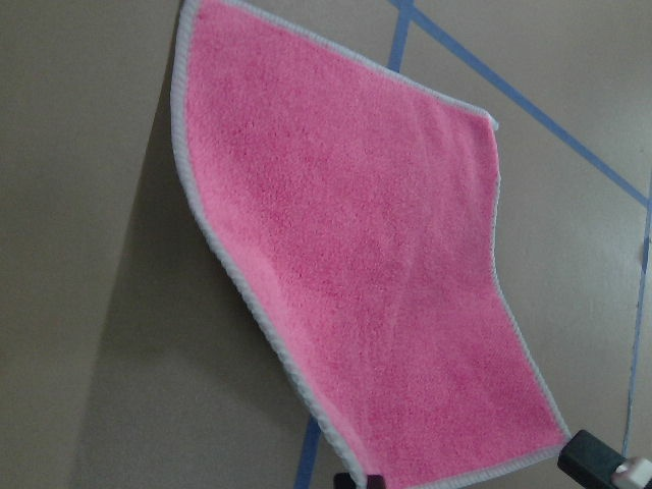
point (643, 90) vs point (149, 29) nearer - point (149, 29)
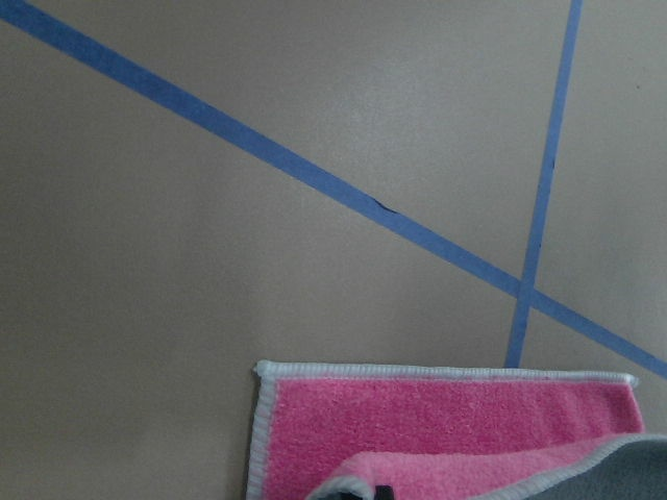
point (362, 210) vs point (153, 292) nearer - point (153, 292)
